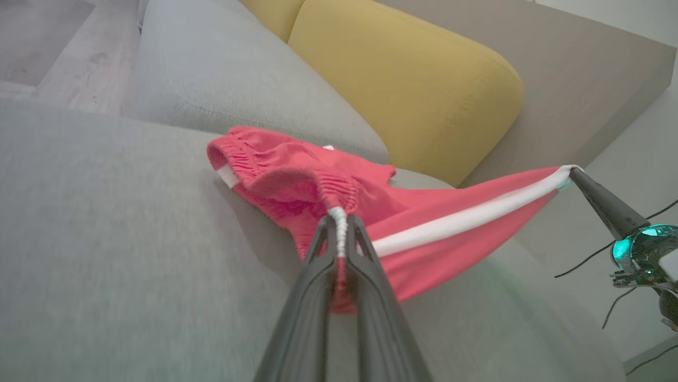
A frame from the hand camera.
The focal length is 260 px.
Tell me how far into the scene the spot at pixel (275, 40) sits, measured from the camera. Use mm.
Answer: 1068 mm
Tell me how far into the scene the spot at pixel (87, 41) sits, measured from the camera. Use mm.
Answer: 1077 mm
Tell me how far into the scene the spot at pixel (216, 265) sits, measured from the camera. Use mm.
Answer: 154 mm
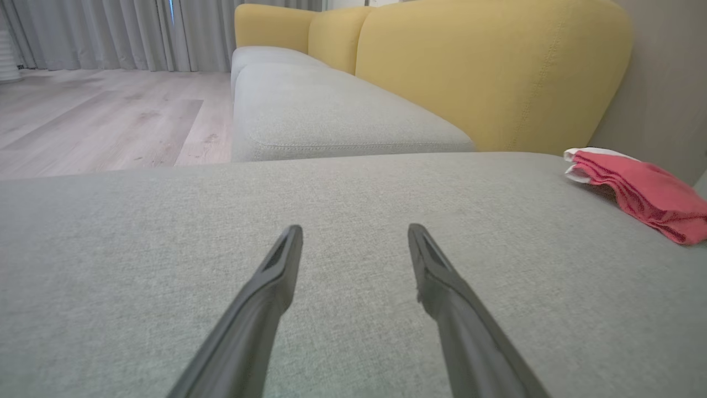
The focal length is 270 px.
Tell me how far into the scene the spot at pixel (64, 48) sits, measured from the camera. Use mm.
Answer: 2488 mm
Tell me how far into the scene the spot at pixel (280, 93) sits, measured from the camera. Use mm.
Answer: 720 mm
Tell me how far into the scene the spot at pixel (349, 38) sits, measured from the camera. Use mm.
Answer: 1496 mm
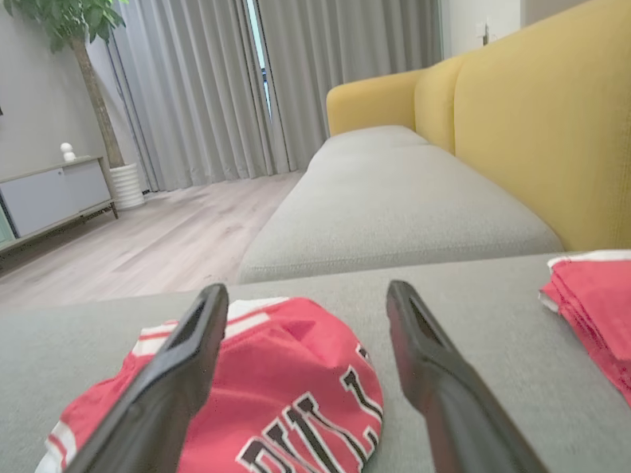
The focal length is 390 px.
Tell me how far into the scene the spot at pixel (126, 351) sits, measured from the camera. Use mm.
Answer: 376 mm
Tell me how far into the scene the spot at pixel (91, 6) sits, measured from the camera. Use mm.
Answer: 2938 mm
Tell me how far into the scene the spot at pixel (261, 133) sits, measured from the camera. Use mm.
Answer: 3893 mm
